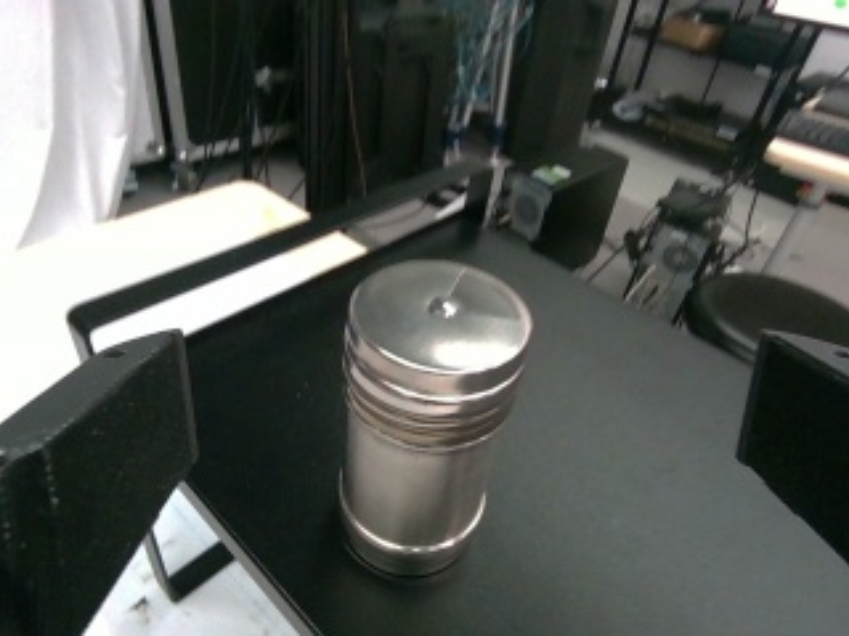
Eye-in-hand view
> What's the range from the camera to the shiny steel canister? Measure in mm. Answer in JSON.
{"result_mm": 124}
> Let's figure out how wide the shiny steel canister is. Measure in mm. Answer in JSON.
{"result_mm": 33}
